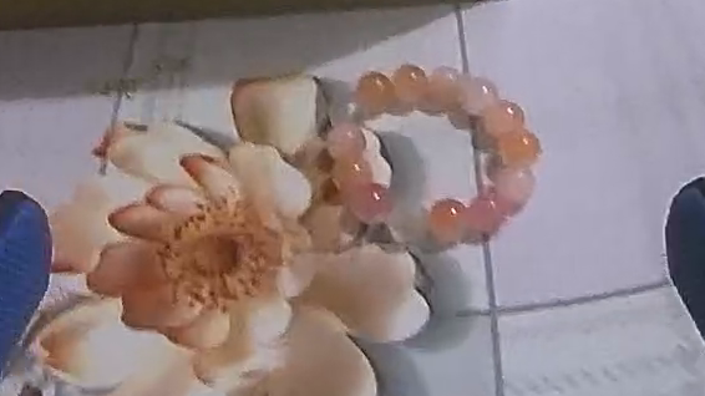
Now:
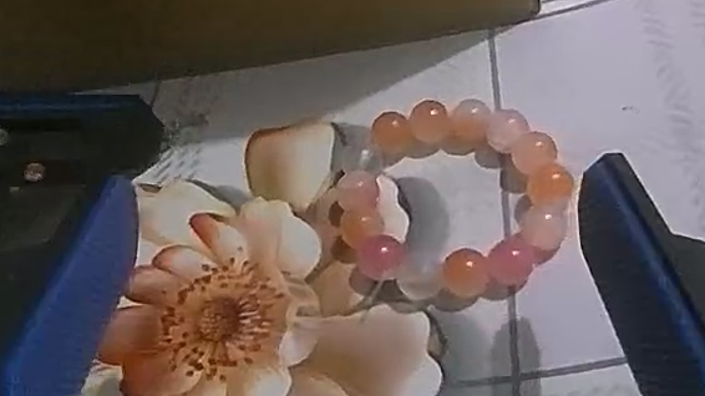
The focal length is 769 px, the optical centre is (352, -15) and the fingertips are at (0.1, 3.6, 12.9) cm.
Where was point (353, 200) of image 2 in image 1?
[343, 150]
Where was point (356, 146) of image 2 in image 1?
[340, 100]
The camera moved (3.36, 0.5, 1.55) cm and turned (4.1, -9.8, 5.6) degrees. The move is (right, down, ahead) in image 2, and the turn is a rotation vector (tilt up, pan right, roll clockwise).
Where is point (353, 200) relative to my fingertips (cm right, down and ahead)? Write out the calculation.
Match in image 1: (343, 150)
Lens distortion: small
Corrected for the turn = (343, 150) rotated by (-4.1, 9.8, -5.6) degrees = (496, 205)
Disparity in x = 496 - 353 = 143 px
Pixels from centre = 496 - 352 = 144 px
Depth = (focal length * move right - pixels from centre * move ahead) / disparity = (769 * 3.36 - 144 * 1.55) / 143 = (2583.84 - 223.2) / 143 = 2360.64 / 143 = 16.5 cm
Right of the camera: about 0.0 cm
Down from the camera: about 4.8 cm
From the fingertips = (right, down, depth) - fingertips = (0.0, 4.8, 16.5) - (0.1, 3.6, 12.9) = (-0.1, 1.2, 3.6) cm
Is that point where the fingertips would close? no
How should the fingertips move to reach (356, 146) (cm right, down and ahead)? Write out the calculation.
Match in image 1: (340, 100)
Lens distortion: small
Corrected for the turn = (340, 100) rotated by (-4.1, 9.8, -5.6) degrees = (488, 153)
Disparity in x = 488 - 356 = 132 px
Pixels from centre = 488 - 352 = 136 px
Depth = (focal length * move right - pixels from centre * move ahead) / disparity = (769 * 3.36 - 136 * 1.55) / 132 = (2583.84 - 210.8) / 132 = 2373.04 / 132 = 18.0 cm
Right of the camera = (x - centre x) * depth / focal length = (356 - 352) * 18.0 / 769 = 0.1 cm
Down from the camera = (y - centre y) * depth / focal length = (146 - (-15)) * 18.0 / 769 = 3.8 cm
From the fingertips = (right, down, depth) - fingertips = (0.1, 3.8, 18.0) - (0.1, 3.6, 12.9) = (0.0, 0.2, 5.1) cm
Is that point where the fingertips would close? no
